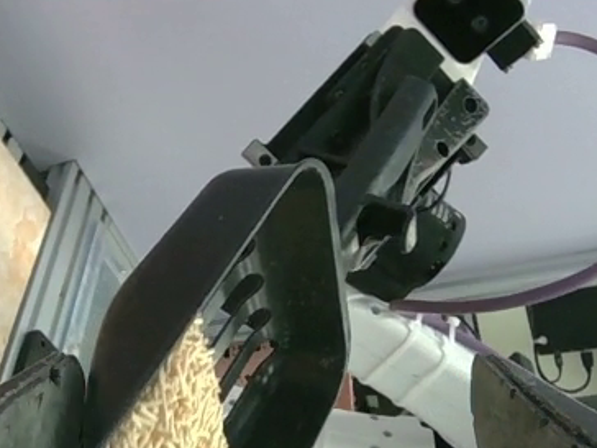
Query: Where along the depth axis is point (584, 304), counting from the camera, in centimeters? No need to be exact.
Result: 95 cm
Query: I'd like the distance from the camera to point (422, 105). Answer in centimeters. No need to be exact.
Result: 30 cm
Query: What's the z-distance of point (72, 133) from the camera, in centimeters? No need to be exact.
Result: 74 cm
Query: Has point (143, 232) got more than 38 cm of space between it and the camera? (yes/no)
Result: Yes
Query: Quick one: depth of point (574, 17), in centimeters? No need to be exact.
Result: 65 cm
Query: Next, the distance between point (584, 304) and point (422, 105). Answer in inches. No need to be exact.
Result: 29 in
